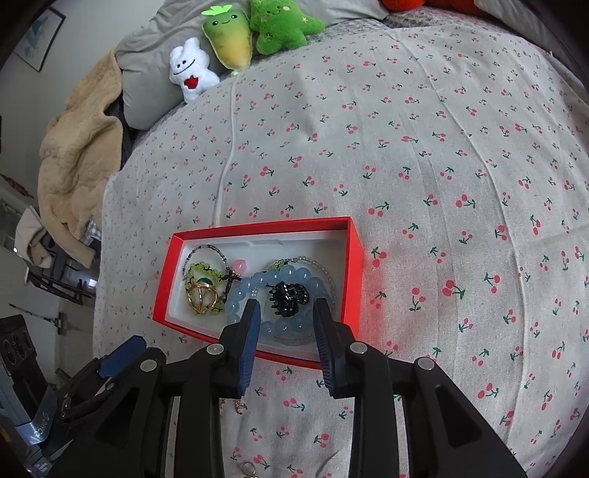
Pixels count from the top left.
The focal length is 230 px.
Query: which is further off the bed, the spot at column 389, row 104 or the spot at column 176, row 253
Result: the spot at column 176, row 253
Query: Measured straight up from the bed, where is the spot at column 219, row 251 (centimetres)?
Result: about 3.6 centimeters
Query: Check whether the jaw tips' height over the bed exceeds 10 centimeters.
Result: no
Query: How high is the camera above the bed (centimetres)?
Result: about 17.3 centimeters
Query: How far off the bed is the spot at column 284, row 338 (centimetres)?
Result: about 3.5 centimeters
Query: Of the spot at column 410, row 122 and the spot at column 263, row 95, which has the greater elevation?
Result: the spot at column 263, row 95
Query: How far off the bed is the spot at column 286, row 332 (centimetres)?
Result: about 3.5 centimeters
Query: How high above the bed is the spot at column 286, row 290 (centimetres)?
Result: about 3.8 centimeters
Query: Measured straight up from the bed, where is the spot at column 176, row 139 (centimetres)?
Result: about 2.7 centimeters
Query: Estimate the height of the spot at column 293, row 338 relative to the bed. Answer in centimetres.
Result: about 3.3 centimeters
